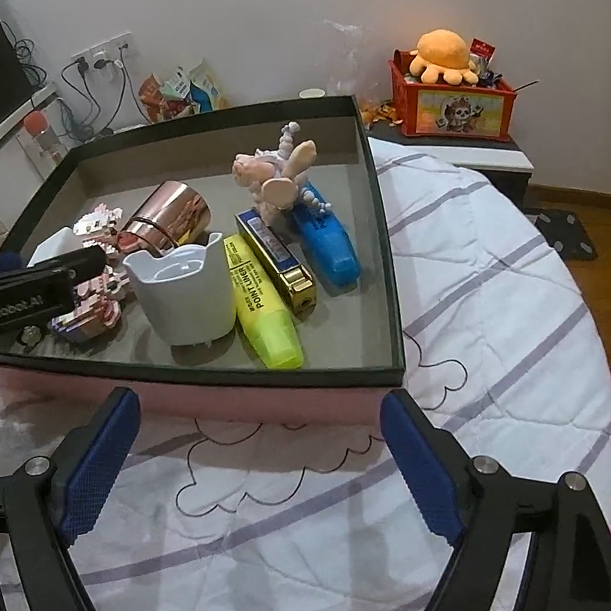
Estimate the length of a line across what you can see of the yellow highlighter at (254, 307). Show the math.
Actual size ≈ 2.6 cm
Opposite edges: (237, 318), (278, 294)
Size in pixels = sqrt((278 - 237)^2 + (318 - 294)^2) = 48 px
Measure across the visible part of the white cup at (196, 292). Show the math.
Actual size ≈ 5.1 cm
Opposite edges: (141, 308), (232, 282)
Size in pixels = sqrt((232 - 141)^2 + (308 - 282)^2) = 95 px
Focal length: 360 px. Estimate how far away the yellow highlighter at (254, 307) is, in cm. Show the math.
Depth = focal length * actual size / size in pixels = 360 * 2.6 / 48 = 19.5 cm
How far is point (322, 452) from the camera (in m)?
0.16
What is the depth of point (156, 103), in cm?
96.2
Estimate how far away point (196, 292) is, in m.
0.18
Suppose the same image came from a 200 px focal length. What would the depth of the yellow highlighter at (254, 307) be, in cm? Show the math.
Depth = focal length * actual size / size in pixels = 200 * 2.6 / 48 = 10.8 cm
